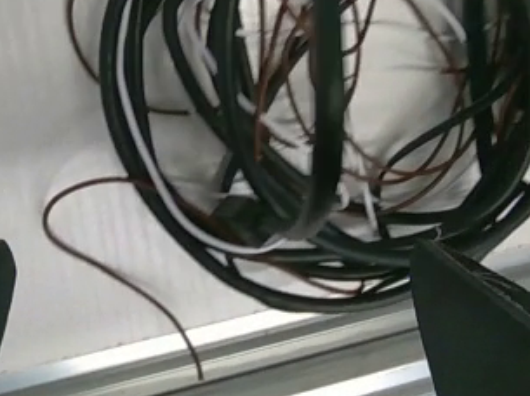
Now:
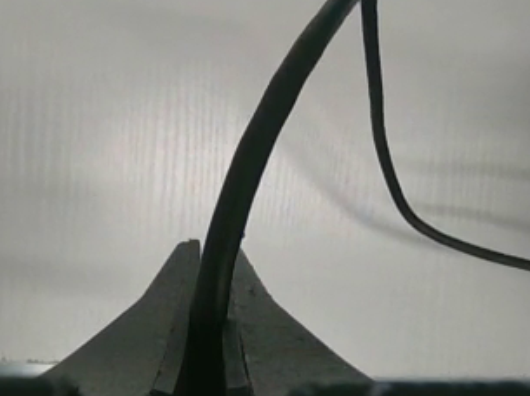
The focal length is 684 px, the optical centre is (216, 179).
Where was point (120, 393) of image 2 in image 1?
on the gripper
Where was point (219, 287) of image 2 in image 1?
on the gripper
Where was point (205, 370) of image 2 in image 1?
on the gripper
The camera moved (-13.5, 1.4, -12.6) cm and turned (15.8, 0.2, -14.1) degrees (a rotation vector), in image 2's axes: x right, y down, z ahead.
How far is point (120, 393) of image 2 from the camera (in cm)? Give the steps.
In image 1: it moves with the camera, so can't triangulate
Depth by eye ≈ 7.1 cm
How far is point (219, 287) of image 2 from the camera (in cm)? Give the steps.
In image 1: it moves with the camera, so can't triangulate
Depth by eye ≈ 11.1 cm
